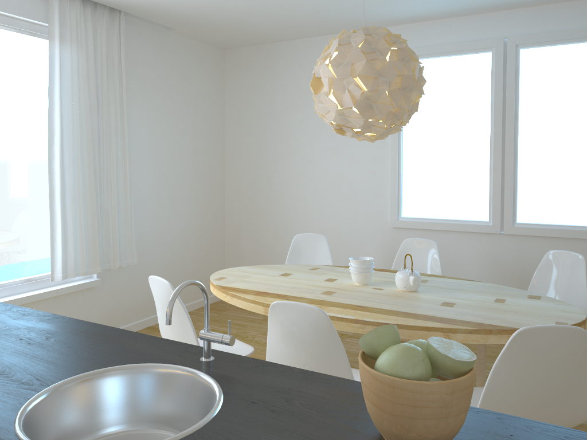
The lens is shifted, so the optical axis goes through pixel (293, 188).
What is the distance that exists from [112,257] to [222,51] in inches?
99.7

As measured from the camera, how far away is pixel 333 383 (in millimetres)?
1143

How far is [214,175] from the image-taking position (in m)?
5.36

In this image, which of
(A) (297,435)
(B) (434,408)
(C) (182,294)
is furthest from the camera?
(C) (182,294)

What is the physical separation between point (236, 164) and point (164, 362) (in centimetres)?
424

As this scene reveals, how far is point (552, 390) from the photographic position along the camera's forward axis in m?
1.78

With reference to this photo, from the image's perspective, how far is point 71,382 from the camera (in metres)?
1.15

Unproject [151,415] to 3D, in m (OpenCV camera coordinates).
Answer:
(-0.34, 0.55, 1.22)

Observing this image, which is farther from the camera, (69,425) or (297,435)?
(69,425)

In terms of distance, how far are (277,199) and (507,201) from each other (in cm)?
219

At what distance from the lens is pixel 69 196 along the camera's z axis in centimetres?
374

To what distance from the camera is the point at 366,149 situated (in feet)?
15.5

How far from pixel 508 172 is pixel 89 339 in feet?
11.7

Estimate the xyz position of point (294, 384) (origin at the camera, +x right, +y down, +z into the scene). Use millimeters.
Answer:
(3, 440, 1139)

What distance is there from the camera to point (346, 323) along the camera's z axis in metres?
2.40

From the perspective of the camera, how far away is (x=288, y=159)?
16.8 ft

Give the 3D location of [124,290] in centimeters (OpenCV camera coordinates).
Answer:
(-144, 87, 432)

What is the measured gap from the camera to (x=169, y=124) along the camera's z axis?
15.6ft

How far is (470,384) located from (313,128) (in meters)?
4.23

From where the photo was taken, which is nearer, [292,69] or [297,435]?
[297,435]

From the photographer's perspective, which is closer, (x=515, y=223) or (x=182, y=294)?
(x=515, y=223)

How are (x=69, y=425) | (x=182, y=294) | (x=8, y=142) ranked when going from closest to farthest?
(x=69, y=425)
(x=8, y=142)
(x=182, y=294)

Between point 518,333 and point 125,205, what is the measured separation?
3.33m
